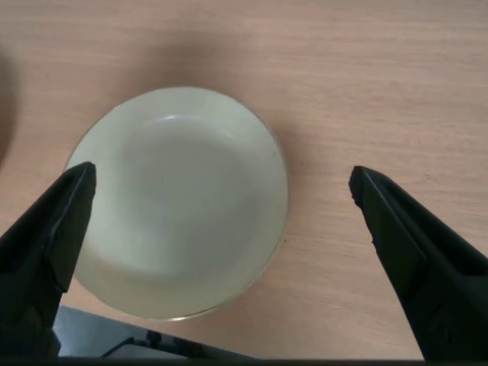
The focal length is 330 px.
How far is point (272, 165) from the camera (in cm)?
20.8
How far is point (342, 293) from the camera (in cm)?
18.1
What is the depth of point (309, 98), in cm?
22.9
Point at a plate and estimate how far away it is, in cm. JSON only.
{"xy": [182, 225], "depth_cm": 21.0}
